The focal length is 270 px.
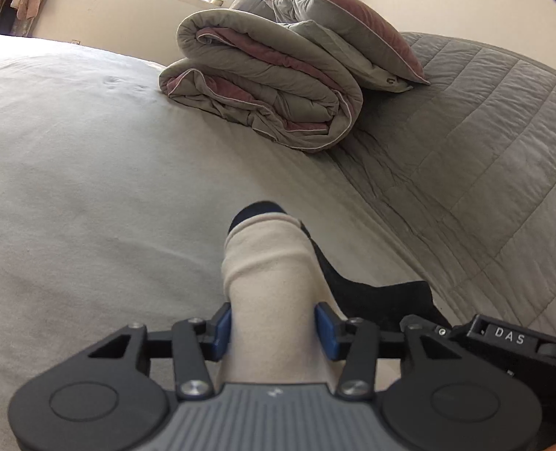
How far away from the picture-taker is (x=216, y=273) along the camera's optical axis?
206 millimetres

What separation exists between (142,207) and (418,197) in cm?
53.5

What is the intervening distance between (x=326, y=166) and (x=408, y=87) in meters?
0.387

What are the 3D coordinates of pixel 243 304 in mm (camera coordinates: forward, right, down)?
(127, -17, 38)

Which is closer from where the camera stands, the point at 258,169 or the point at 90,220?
the point at 90,220

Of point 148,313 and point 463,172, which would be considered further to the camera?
point 463,172

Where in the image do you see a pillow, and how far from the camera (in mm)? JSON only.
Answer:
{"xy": [351, 34], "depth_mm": 553}

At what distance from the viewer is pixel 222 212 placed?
0.278m

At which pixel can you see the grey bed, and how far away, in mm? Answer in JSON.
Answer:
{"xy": [77, 206], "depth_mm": 179}

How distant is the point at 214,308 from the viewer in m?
0.179

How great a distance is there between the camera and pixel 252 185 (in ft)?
1.192

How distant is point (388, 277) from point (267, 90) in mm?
507

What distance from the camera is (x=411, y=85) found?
673 mm

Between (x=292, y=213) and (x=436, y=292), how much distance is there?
0.843ft

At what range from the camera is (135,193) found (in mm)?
230

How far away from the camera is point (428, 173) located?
0.540 meters

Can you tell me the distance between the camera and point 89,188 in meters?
0.201

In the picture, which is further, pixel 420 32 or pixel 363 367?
pixel 420 32

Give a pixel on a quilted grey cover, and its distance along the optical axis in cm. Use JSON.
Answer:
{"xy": [498, 169], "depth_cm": 40.9}

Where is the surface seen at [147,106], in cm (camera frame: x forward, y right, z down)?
(43.4, -24.2, -22.7)
